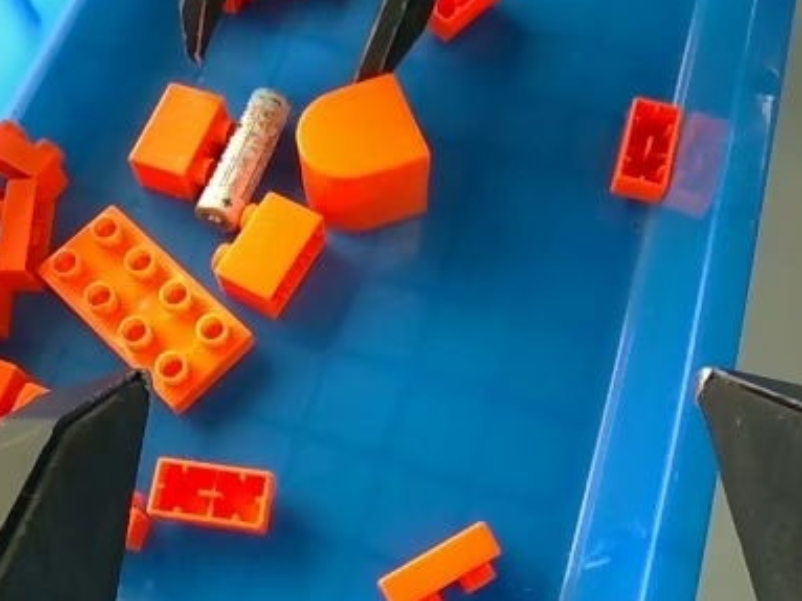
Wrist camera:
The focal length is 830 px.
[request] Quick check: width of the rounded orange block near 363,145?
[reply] 3.3 centimetres
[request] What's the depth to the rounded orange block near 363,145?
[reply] 21.9 centimetres
